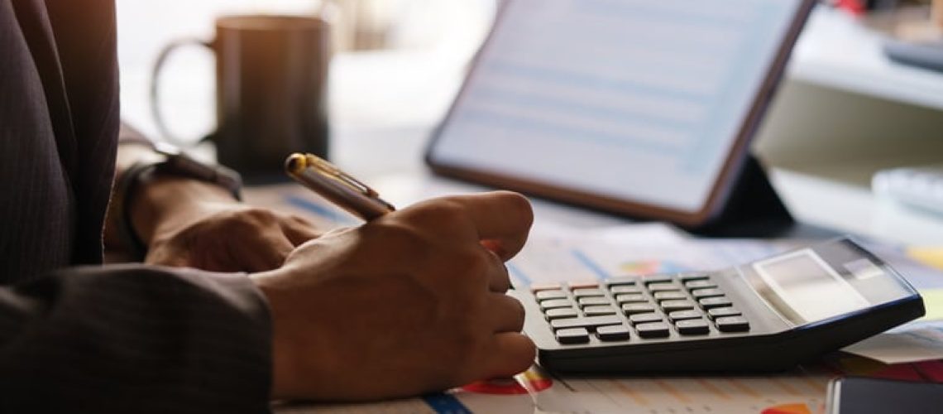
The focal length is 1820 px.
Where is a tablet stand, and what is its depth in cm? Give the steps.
Pixel: (752, 209)
Edge pixels: (698, 235), (775, 192)
Span in the image = √((775 − 698)² + (235 − 192)²) = 88 px
Real span ≈ 5.0 cm
Depth = focal length × real span ÷ span in the image = 1820 × 5.0 ÷ 88 = 103.4 cm
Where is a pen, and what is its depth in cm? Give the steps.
Pixel: (337, 185)
Edge pixels: (287, 158), (385, 213)
Span in the image = √((385 − 287)² + (213 − 158)²) = 112 px
Real span ≈ 4.7 cm
Depth = focal length × real span ÷ span in the image = 1820 × 4.7 ÷ 112 = 76.4 cm
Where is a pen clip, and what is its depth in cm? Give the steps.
Pixel: (341, 176)
Edge pixels: (305, 156), (378, 197)
Span in the image = √((378 − 305)² + (197 − 156)²) = 84 px
Real span ≈ 3.5 cm
Depth = focal length × real span ÷ span in the image = 1820 × 3.5 ÷ 84 = 75.8 cm
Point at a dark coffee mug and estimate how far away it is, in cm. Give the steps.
Pixel: (264, 90)
Edge pixels: (243, 174), (281, 17)
Span in the image = √((281 − 243)² + (174 − 17)²) = 162 px
Real span ≈ 9.6 cm
Depth = focal length × real span ÷ span in the image = 1820 × 9.6 ÷ 162 = 107.9 cm
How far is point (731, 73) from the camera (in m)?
1.045
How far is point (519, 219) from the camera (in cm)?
76.9
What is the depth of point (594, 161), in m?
1.075
